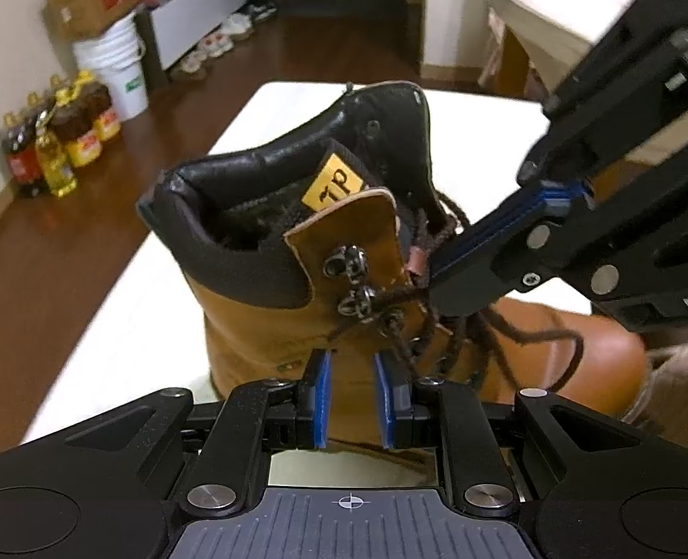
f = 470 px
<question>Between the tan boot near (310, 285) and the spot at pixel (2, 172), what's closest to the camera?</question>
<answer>the tan boot near (310, 285)</answer>
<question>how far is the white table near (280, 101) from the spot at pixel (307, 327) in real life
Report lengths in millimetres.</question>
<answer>~496 millimetres</answer>
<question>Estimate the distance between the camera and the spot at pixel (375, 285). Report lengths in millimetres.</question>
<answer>~161 millimetres</answer>
